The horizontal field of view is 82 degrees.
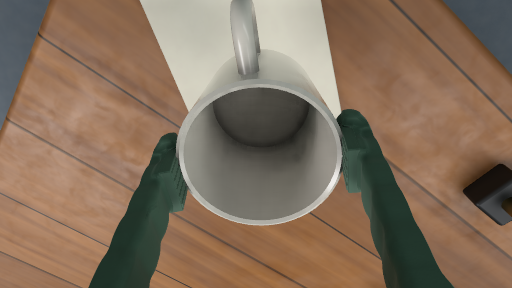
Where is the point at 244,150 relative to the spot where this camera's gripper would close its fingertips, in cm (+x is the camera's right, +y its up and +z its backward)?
(-1.3, -0.4, -6.8)

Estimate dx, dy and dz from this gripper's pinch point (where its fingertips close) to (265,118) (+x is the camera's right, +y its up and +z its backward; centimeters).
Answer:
(0.5, 2.3, -6.5)

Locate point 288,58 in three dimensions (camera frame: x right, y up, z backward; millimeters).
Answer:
(23, 61, -208)

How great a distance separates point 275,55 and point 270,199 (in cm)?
9.7

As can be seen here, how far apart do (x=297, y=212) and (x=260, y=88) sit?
0.104 meters

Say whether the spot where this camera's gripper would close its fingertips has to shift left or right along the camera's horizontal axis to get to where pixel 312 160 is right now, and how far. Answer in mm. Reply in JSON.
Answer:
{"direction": "right", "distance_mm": 35}

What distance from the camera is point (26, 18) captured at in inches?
39.74

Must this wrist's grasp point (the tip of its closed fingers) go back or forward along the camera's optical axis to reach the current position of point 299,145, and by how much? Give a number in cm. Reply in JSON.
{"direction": "forward", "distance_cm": 5.2}

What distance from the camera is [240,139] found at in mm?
252

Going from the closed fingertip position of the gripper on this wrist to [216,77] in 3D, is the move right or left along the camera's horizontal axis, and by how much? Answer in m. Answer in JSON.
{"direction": "left", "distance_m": 0.027}

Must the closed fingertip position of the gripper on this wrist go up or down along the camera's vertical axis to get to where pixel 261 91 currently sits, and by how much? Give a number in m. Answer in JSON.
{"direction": "up", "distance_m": 0.043}

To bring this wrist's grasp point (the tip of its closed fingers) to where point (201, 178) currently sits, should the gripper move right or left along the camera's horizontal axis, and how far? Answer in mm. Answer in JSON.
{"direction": "left", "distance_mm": 36}

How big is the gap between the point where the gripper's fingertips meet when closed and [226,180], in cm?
4.0

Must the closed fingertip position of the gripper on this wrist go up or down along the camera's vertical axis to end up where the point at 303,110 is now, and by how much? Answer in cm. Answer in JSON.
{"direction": "up", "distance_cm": 2.9}

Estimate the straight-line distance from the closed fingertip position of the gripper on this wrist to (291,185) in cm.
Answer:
3.9

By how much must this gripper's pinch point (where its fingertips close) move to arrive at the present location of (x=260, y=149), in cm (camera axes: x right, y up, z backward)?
(0.1, -0.3, -7.5)

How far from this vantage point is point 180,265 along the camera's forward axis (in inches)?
19.58

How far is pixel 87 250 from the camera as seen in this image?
0.488m

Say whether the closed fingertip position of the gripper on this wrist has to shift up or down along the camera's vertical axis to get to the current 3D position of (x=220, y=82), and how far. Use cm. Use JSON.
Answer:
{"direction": "up", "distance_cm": 3.3}

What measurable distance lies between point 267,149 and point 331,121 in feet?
0.363
